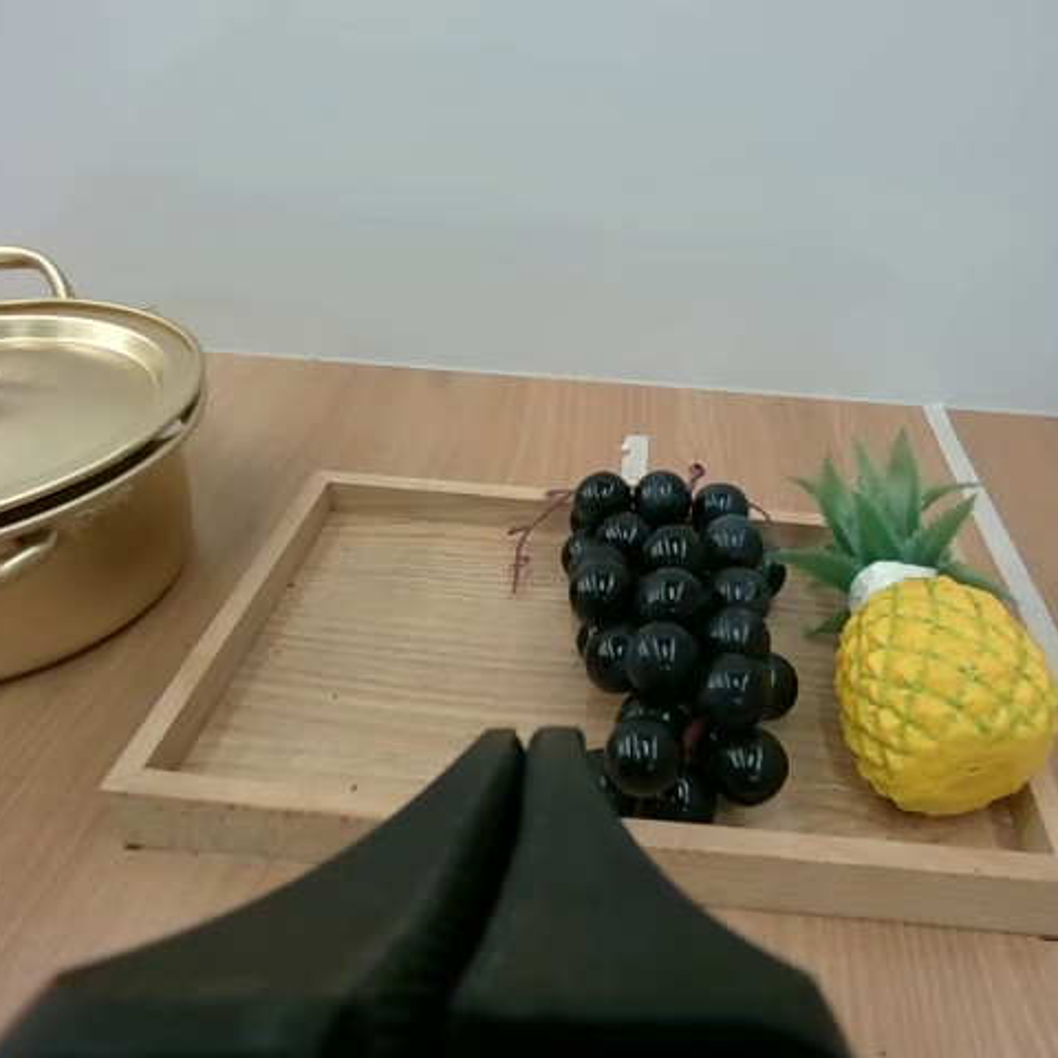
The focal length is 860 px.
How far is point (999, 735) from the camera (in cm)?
21.5
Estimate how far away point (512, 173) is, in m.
0.42
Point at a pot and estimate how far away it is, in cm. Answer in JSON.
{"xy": [60, 402], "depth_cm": 28.6}
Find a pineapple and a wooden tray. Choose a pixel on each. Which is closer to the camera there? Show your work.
Pineapple: pixel (946, 688), depth: about 21.8 cm
Wooden tray: pixel (373, 640), depth: about 29.5 cm
Comparison: 21.8 < 29.5
Closer to the camera: pineapple
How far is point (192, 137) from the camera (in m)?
0.42
